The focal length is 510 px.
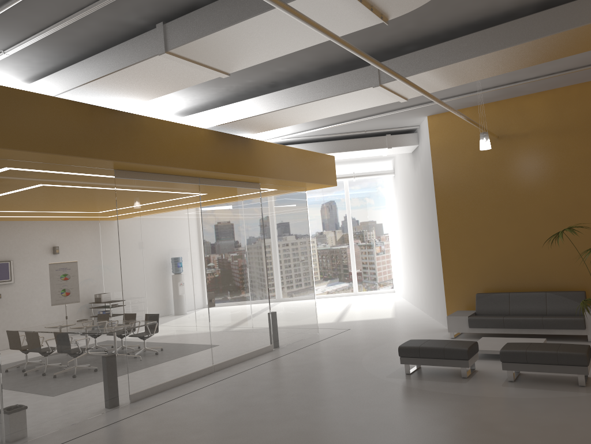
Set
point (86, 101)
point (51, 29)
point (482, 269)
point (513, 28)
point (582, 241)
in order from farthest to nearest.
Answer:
point (482, 269)
point (582, 241)
point (86, 101)
point (513, 28)
point (51, 29)

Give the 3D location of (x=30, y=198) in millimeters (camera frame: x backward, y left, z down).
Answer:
(-6220, 3216, -291)

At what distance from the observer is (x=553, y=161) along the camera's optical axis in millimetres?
9600

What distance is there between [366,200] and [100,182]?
42.7ft

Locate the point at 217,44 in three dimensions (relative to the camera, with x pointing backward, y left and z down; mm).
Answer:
(-5260, 804, -1824)

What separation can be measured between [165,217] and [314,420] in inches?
154

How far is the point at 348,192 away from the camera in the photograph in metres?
19.0

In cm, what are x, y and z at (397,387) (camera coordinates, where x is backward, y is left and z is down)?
(-681, -136, 219)

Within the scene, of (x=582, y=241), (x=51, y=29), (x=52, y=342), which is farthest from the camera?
(x=582, y=241)

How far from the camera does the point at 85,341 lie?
262 inches

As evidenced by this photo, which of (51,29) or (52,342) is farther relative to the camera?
(52,342)

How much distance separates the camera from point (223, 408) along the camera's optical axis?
21.4ft

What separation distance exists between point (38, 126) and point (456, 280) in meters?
8.20

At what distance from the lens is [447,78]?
22.4 ft

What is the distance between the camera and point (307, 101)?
741 cm

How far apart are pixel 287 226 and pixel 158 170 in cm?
379

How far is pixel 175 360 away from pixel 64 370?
1.85 meters

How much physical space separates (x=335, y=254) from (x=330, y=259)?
0.23 metres

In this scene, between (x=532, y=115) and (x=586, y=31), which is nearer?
(x=586, y=31)

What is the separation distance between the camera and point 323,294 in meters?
18.9

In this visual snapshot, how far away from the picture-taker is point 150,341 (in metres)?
7.54

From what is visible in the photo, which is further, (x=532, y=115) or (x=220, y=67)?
(x=532, y=115)

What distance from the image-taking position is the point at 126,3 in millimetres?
5061
